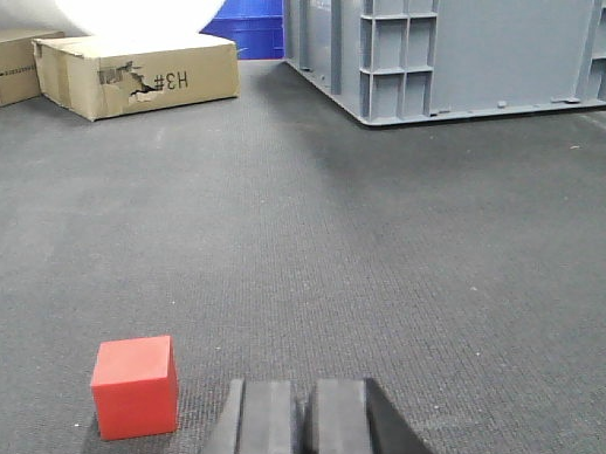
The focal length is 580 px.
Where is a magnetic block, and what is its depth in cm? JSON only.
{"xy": [135, 380], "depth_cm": 27.5}
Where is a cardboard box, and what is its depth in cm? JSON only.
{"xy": [98, 76], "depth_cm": 81.9}
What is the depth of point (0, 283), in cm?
43.7
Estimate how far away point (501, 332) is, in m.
0.361
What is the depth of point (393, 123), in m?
0.748
